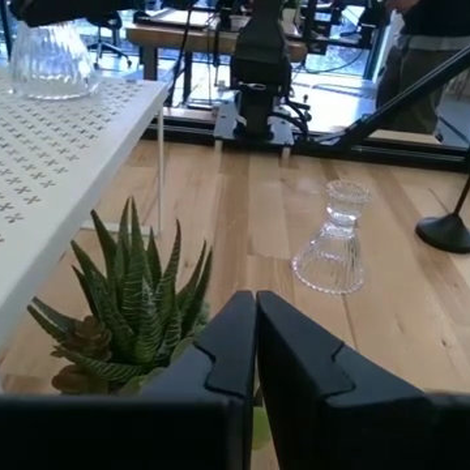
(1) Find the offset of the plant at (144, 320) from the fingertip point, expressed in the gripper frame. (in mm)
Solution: 47 millimetres left, 54 millimetres down and 88 millimetres forward, relative to the hand.
